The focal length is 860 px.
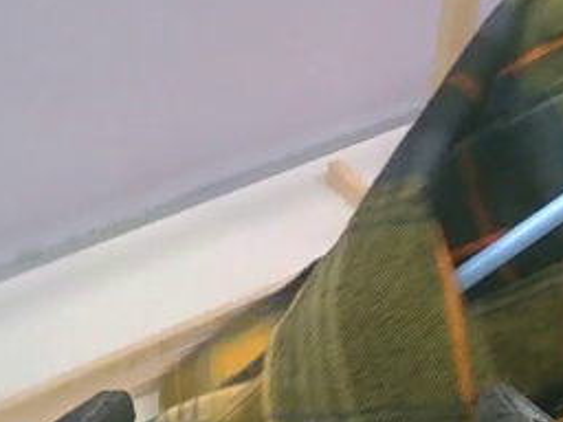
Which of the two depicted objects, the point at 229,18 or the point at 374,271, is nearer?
the point at 374,271

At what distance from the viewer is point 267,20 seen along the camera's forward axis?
782 mm

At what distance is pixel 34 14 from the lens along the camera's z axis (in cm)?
66.1

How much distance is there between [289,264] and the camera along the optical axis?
2.405ft

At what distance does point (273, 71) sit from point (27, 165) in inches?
9.48

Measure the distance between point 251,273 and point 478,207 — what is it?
57.4cm

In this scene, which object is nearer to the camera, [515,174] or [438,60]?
[515,174]

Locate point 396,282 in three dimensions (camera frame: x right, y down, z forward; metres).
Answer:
(0.020, 0.013, 0.149)

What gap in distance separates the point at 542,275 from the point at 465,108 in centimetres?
3.8

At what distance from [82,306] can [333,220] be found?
0.758 ft

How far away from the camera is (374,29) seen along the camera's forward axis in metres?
0.86

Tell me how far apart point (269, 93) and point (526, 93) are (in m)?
0.67

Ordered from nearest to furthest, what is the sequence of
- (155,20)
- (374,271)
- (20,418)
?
(374,271) < (20,418) < (155,20)

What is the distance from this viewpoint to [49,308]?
699mm

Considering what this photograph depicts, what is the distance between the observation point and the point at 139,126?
30.18 inches

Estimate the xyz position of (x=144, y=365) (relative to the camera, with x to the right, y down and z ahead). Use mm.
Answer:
(-98, 112, 619)

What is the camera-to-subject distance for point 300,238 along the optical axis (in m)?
0.77

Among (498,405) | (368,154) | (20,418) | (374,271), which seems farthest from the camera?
(368,154)

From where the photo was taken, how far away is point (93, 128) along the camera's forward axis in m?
0.74

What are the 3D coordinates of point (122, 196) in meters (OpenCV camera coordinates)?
(-0.144, -0.012, 0.797)

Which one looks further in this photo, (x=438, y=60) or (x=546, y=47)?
(x=438, y=60)

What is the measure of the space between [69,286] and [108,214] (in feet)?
0.34

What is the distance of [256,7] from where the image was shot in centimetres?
76.8
